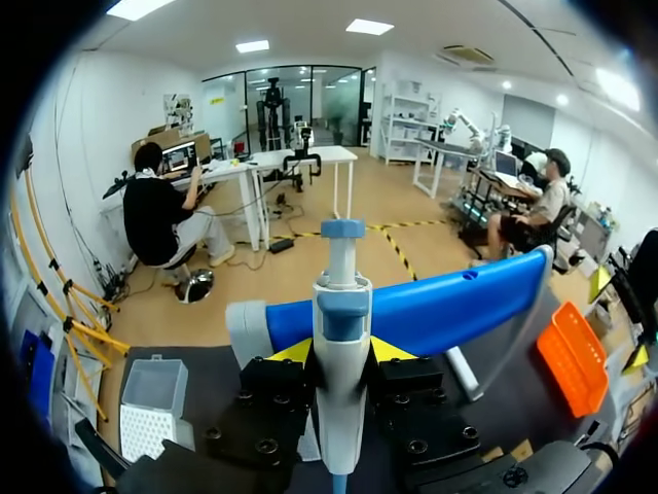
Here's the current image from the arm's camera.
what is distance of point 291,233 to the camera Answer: Roughly 2.024 meters.
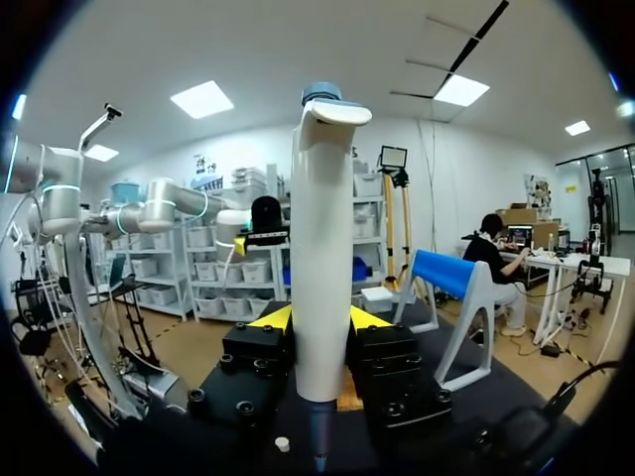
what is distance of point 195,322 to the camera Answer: Roughly 2.136 meters.
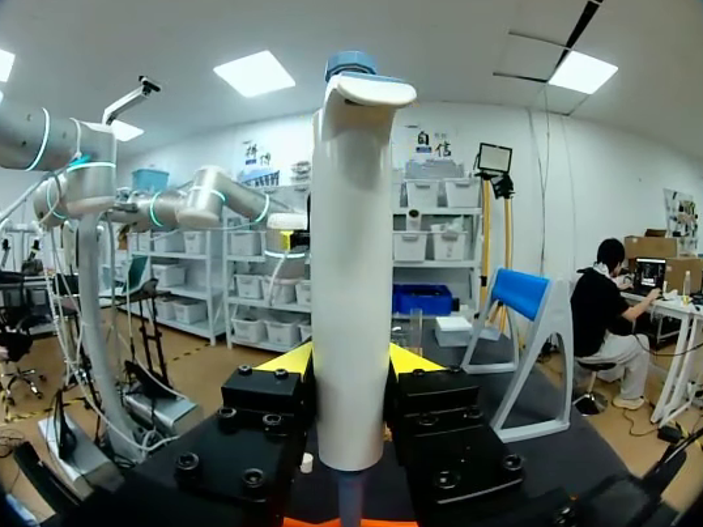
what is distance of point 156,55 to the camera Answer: Roughly 1.378 meters.
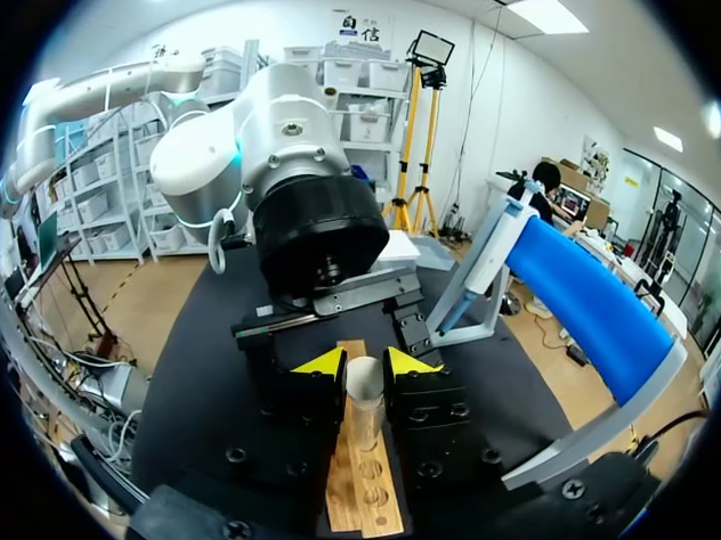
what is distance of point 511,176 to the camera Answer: Roughly 1.847 meters.
